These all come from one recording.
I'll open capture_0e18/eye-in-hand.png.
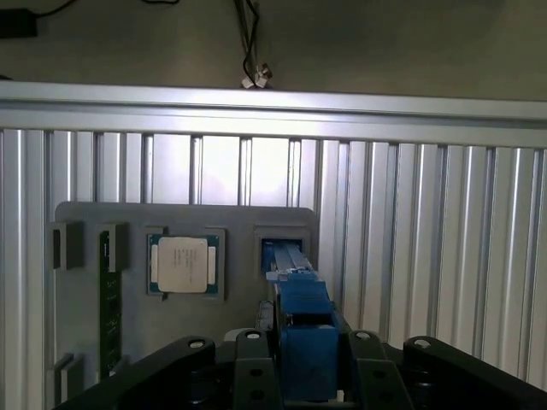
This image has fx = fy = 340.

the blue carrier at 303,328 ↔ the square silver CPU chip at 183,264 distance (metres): 0.163
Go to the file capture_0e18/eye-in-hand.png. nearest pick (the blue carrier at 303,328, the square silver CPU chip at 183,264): blue carrier
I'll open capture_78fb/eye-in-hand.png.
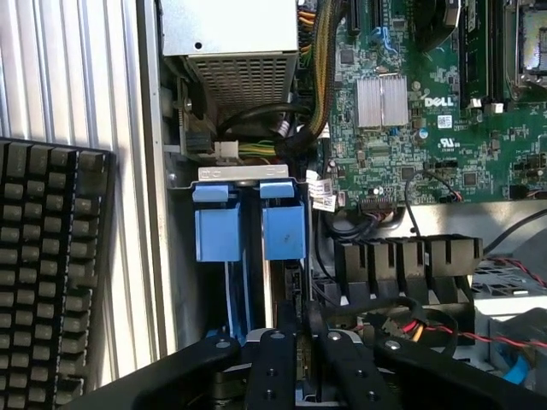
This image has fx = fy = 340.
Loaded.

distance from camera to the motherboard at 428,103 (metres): 0.304
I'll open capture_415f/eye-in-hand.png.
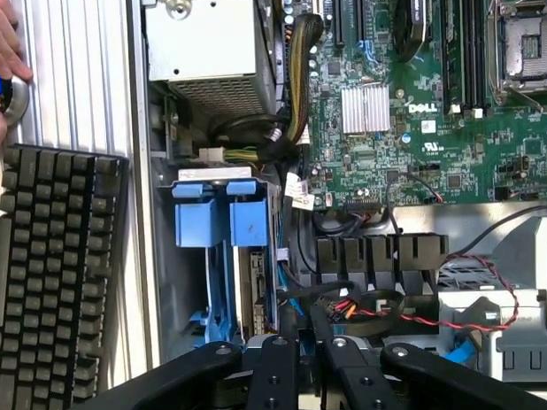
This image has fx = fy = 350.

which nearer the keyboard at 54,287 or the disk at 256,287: disk
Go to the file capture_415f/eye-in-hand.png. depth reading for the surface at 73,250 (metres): 0.351
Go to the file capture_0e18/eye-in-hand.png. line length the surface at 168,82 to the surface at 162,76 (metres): 0.027
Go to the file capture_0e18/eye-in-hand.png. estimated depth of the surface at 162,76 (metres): 1.083
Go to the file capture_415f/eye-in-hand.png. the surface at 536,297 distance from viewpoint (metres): 0.253
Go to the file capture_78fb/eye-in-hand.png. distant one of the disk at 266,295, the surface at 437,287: surface at 437,287
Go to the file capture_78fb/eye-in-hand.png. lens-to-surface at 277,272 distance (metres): 0.179
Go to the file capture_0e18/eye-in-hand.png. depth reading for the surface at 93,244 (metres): 0.261
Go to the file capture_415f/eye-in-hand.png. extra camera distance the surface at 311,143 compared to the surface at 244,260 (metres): 0.124
